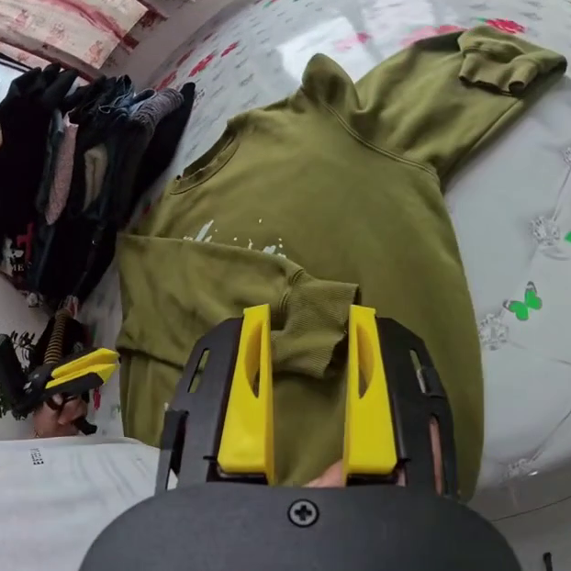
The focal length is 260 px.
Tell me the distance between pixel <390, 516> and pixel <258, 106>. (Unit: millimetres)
656mm.
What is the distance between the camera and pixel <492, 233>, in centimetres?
21.6cm.
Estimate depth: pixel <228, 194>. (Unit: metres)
0.441m.
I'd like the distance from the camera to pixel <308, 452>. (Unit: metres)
0.242m.
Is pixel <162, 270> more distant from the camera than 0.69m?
No.
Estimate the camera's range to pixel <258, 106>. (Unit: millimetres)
507mm.
